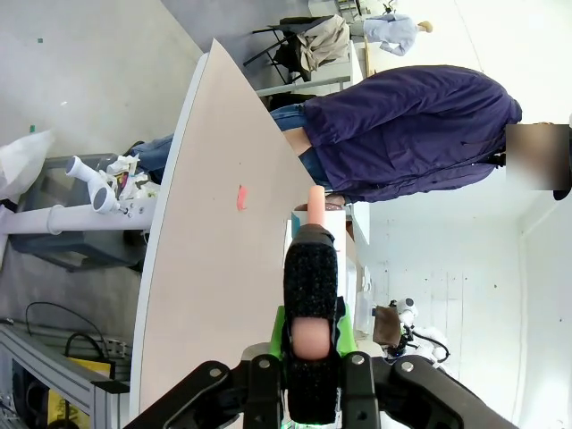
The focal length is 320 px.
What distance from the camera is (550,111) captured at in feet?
7.68

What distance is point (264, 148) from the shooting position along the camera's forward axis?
22.35 inches

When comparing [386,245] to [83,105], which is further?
[386,245]

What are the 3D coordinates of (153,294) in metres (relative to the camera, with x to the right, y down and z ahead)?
(-0.137, 0.077, 0.309)

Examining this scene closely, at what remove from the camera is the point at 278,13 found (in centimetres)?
287.4

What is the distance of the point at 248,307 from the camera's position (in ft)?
1.63

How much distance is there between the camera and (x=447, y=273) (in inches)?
141.27

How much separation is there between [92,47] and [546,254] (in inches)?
154.74

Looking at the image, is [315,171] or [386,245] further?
[386,245]

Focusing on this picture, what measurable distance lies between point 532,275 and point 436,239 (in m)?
1.31

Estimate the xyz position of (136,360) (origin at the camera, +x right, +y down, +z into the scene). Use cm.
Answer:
(-15.4, 14.4, 28.5)

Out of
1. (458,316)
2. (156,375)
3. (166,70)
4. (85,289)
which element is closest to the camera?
(156,375)

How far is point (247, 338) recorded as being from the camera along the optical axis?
485mm

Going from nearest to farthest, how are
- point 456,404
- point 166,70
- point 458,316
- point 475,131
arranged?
point 456,404
point 475,131
point 166,70
point 458,316

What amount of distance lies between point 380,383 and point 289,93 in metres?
2.75

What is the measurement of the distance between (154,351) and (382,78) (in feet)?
2.55

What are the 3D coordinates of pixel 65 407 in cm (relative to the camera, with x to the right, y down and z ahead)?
(-61.9, 52.6, 64.5)

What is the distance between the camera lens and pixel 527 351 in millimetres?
2742

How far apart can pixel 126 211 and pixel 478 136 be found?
34.49 inches

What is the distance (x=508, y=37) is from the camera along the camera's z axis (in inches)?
95.54

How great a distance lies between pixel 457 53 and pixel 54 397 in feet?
13.65

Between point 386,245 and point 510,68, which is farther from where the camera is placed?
point 386,245

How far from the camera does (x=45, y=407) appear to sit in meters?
0.62
